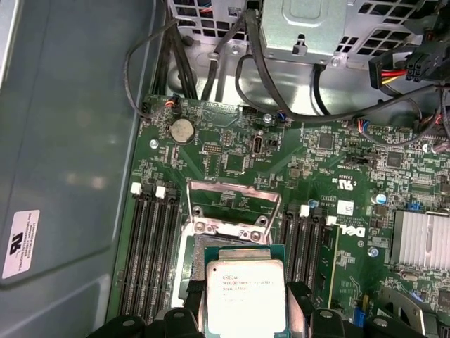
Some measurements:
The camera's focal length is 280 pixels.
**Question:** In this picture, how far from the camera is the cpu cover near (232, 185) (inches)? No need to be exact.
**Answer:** The depth is 9 inches.

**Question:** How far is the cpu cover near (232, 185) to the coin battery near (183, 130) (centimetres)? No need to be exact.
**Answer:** I'd say 6 centimetres.

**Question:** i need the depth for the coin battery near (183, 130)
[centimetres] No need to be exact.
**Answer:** 24 centimetres.

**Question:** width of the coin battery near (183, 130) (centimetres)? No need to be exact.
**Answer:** Something like 2 centimetres.

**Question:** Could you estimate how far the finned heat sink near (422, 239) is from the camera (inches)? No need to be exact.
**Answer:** About 8 inches from the camera.

